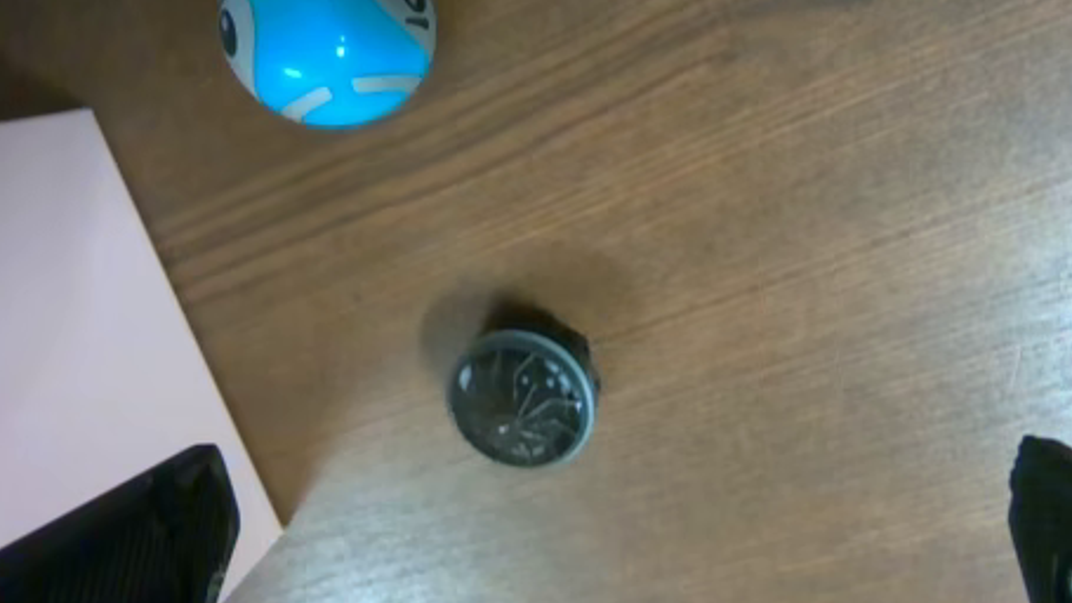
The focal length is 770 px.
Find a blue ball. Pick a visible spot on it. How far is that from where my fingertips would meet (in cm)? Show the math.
Where the fingertips would meet: pixel (599, 487), depth ~ 9.5 cm
Blue ball: pixel (328, 8), depth ~ 20.2 cm
Ahead = object depth - fingertip depth = 20.2 - 9.5 = 10.7 cm
Right of the fingertips ~ -7.2 cm
Down from the fingertips ~ -8.8 cm
Total distance = sqrt(ahead**2 + right**2 + down**2) = sqrt(10.7**2 + (-7.2)**2 + (-8.8)**2) = 15.6 cm
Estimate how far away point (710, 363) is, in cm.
26.9
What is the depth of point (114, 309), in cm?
27.0
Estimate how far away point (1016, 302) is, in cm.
24.5
